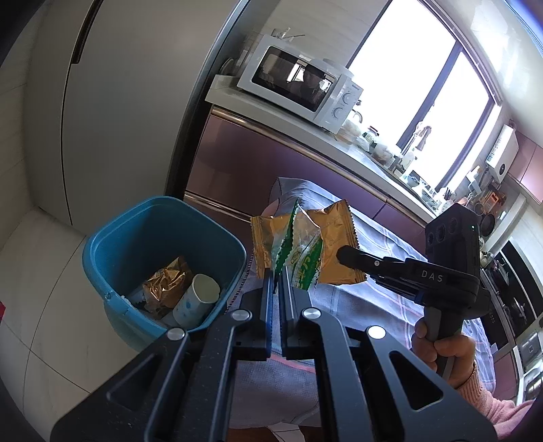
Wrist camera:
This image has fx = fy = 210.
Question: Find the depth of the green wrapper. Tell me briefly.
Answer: The distance from the camera to the green wrapper is 13.4 cm.

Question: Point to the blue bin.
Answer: <102, 245>

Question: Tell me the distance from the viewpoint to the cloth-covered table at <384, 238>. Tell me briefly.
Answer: Looking through the camera, the cloth-covered table at <384, 238> is about 46.8 cm away.

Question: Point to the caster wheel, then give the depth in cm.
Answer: The camera can't see the caster wheel from here.

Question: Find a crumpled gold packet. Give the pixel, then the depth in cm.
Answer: <166, 286>, 29.4 cm

